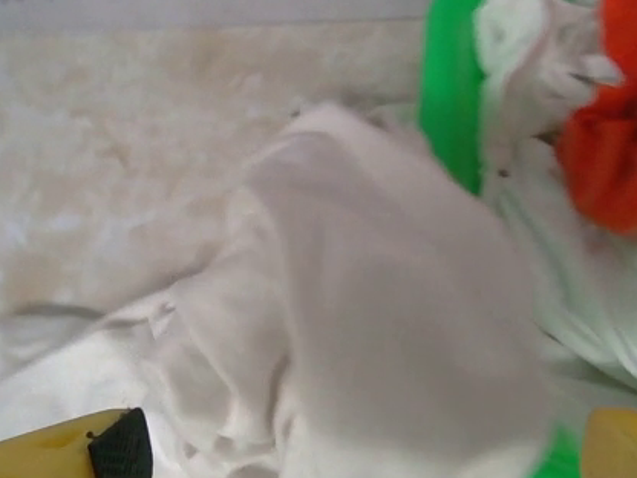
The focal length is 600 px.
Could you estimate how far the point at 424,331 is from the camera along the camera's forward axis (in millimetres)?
161

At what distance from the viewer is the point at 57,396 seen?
0.332m

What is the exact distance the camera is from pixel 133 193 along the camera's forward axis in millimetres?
384

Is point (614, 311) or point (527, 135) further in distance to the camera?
point (527, 135)

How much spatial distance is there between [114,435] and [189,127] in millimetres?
333

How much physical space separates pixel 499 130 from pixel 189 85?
9.16 inches

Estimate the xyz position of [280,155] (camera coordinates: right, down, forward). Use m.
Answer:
(-0.012, -0.027, 0.194)

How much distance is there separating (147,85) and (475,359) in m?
0.341

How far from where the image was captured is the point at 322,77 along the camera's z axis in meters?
0.395

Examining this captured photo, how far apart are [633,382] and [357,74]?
9.83 inches

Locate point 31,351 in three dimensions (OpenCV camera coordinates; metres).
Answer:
(-0.159, 0.062, 0.348)

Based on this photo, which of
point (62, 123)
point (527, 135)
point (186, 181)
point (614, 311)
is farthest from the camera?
point (62, 123)

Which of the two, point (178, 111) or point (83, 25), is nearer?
point (178, 111)

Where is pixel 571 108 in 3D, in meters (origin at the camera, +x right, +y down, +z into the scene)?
(0.114, -0.059, 0.261)

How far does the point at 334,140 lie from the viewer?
19.8 cm

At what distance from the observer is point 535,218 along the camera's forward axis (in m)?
0.251

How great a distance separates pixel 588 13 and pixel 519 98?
0.172 ft

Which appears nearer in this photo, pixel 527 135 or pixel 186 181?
pixel 527 135

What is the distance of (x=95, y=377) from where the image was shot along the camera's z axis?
33.1 centimetres

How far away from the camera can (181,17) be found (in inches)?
17.19

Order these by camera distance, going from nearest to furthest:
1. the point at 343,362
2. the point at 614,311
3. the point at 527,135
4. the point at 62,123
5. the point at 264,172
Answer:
the point at 343,362, the point at 264,172, the point at 614,311, the point at 527,135, the point at 62,123

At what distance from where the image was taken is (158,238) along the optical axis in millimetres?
365

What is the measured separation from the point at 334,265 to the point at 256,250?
0.94 inches
